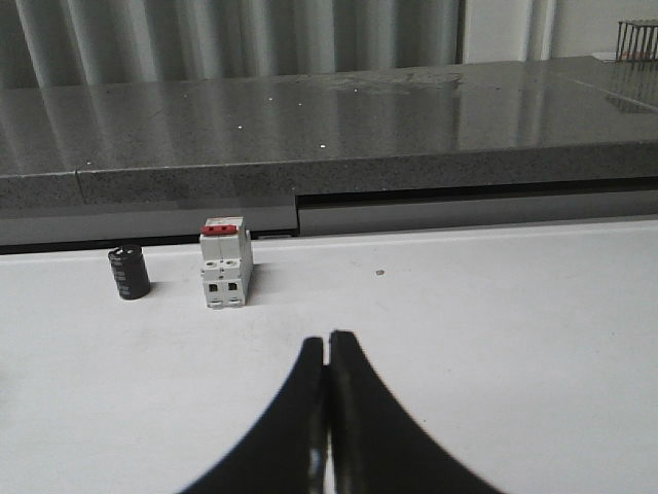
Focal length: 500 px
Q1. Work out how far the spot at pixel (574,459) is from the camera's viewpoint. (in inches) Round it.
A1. 12 in.

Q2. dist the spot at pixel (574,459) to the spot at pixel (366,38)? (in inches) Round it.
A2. 36 in.

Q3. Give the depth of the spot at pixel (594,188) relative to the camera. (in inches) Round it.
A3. 23 in.

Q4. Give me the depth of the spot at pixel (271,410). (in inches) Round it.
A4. 3 in.

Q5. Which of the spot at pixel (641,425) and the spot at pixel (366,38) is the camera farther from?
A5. The spot at pixel (366,38).

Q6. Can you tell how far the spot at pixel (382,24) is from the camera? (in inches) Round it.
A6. 40 in.

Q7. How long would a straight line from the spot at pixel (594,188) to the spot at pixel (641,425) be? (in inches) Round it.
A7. 13 in.

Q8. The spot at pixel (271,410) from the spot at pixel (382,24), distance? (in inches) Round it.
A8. 41 in.

